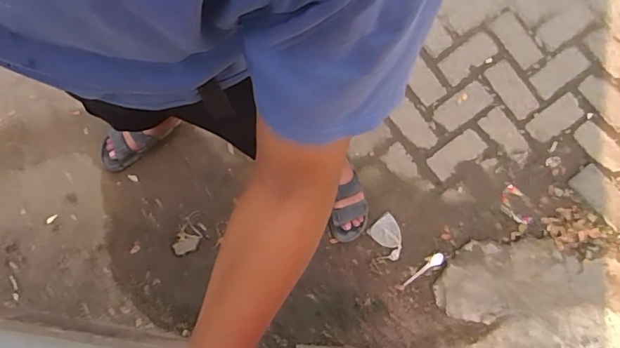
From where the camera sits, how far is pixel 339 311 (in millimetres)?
1385

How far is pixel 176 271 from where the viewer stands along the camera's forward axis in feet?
4.671

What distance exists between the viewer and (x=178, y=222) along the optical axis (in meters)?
1.472

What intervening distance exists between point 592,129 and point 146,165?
54.82 inches

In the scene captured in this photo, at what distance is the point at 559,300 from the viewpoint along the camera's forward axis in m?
1.381

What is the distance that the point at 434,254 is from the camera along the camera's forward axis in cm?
146.1

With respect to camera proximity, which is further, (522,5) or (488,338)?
(522,5)

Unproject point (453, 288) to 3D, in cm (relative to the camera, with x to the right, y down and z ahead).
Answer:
(40.9, 32.9, 139.4)

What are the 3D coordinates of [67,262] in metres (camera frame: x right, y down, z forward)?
(-0.706, 0.259, 1.422)

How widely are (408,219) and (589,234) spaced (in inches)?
20.77

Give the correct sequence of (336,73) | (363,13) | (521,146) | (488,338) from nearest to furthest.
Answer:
(363,13) < (336,73) < (488,338) < (521,146)

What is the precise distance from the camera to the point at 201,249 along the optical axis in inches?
57.14

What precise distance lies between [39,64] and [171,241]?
45.94 inches

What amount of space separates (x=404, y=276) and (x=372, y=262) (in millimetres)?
101

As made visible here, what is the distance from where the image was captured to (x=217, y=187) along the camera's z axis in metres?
1.490

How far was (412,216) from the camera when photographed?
58.10 inches

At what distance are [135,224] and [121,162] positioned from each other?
19.3cm

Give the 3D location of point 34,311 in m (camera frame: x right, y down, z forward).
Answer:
(-0.772, 0.386, 1.368)

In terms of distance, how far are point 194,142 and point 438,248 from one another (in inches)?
32.17

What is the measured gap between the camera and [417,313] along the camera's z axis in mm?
1405

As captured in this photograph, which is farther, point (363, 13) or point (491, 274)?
point (491, 274)

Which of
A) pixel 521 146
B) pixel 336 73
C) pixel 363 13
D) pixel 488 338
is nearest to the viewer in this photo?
pixel 363 13

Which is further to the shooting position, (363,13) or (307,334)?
(307,334)
